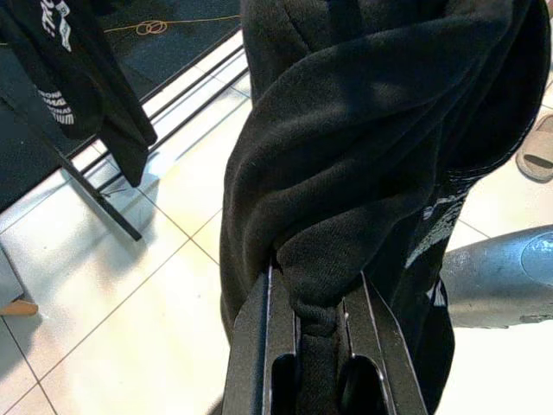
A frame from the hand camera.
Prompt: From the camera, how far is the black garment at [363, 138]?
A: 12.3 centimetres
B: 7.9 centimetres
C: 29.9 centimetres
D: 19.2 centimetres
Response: B

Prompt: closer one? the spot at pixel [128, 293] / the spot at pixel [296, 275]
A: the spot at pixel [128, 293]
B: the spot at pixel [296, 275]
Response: B

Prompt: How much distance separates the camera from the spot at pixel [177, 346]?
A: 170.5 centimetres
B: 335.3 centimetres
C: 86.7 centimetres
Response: C

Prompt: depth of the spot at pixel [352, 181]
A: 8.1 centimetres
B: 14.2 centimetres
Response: A

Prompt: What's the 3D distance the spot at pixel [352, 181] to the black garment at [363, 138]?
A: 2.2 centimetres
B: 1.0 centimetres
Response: B

